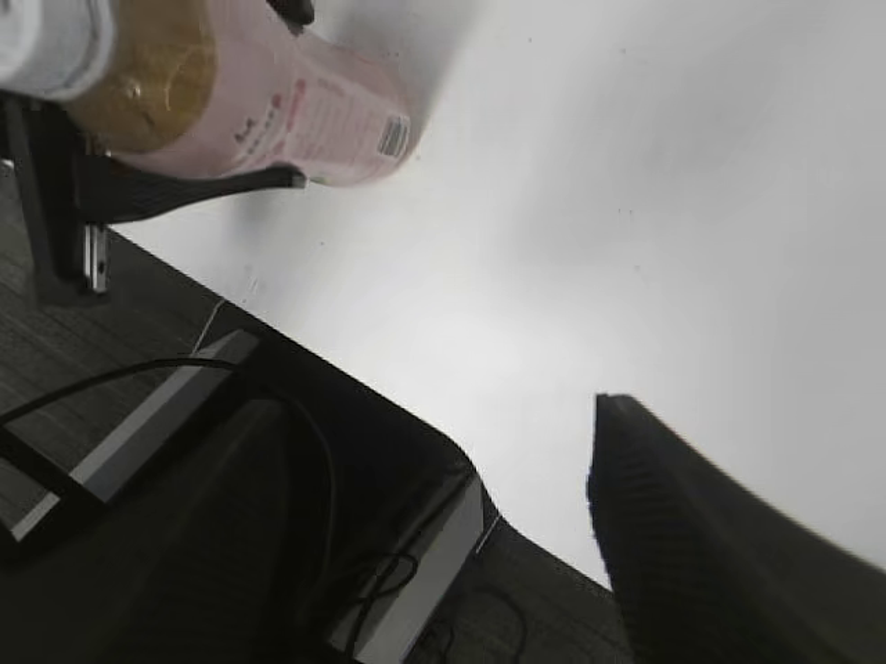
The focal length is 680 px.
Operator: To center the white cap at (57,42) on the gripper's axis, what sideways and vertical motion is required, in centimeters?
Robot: left 8.5; up 6.4
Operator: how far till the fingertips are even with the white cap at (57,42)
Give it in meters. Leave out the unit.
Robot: 0.069
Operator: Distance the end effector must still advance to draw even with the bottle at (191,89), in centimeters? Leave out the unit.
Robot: 9.4
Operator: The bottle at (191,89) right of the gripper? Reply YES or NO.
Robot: NO
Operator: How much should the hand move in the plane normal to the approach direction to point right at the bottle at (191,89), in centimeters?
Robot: left 6.5; up 5.0
